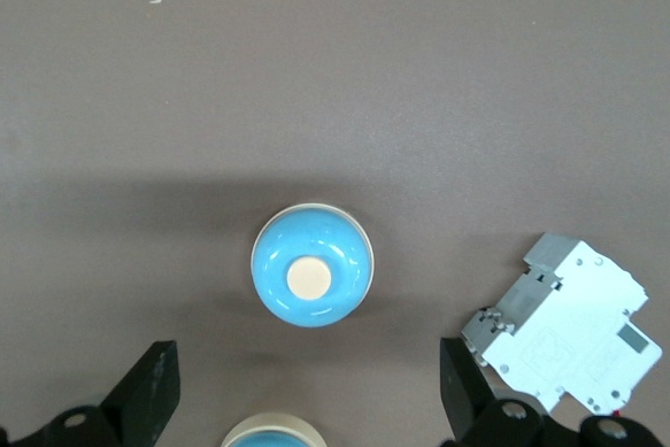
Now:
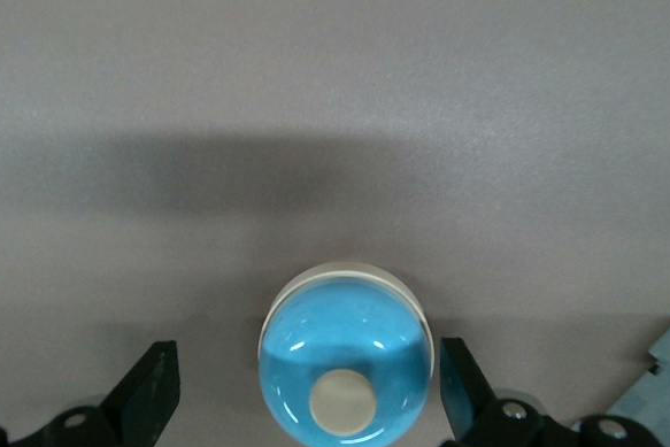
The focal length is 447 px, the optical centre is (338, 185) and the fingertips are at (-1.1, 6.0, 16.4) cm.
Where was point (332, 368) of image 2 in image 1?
[300, 256]
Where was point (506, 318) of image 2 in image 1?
[425, 241]
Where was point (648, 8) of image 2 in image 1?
[510, 25]
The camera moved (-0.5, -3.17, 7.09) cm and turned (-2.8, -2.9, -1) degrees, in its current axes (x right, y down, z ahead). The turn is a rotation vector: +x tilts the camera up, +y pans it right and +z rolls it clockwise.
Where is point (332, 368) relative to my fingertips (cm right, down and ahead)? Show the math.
Same point in image 1: (300, 256)
Lens distortion: small
Corrected for the turn = (300, 256) rotated by (2.8, 2.9, 1) degrees = (322, 233)
Shift in y = 233 − 368 = -135 px
Pixels from centre = 233 − 185 = 48 px
Depth = (focal length × move down − pixels from centre × move ahead) / shift = (447 × (-3.17) − 48 × 7.09) / (-135) = (-1416.99 − 340.32) / (-135) = -1757.31 / (-135) = 13.0 cm
Right of the camera = (x − centre x) × depth / focal length = (332 − 338) × 13.0 / 447 = -0.2 cm
Down from the camera = (y − centre y) × depth / focal length = (368 − 185) × 13.0 / 447 = 5.3 cm
From the fingertips = (right, down, depth) − fingertips = (-0.2, 5.3, 13.0) − (-1.1, 6.0, 16.4) = (0.9, -0.7, -3.4) cm
If I closed now, would that point be between the fingertips? maybe
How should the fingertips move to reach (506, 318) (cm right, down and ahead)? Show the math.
Same point in image 1: (425, 241)
Lens distortion: small
Corrected for the turn = (425, 241) rotated by (2.8, 2.9, 1) degrees = (447, 221)
Shift in y = 221 − 318 = -97 px
Pixels from centre = 221 − 185 = 36 px
Depth = (focal length × move down − pixels from centre × move ahead) / shift = (447 × (-3.17) − 36 × 7.09) / (-97) = (-1416.99 − 255.24) / (-97) = -1672.23 / (-97) = 17.2 cm
Right of the camera = (x − centre x) × depth / focal length = (506 − 338) × 17.2 / 447 = 6.5 cm
Down from the camera = (y − centre y) × depth / focal length = (318 − 185) × 17.2 / 447 = 5.1 cm
From the fingertips = (right, down, depth) − fingertips = (6.5, 5.1, 17.2) − (-1.1, 6.0, 16.4) = (7.6, -0.9, 0.8) cm
If I closed now, would that point be between the fingertips? no
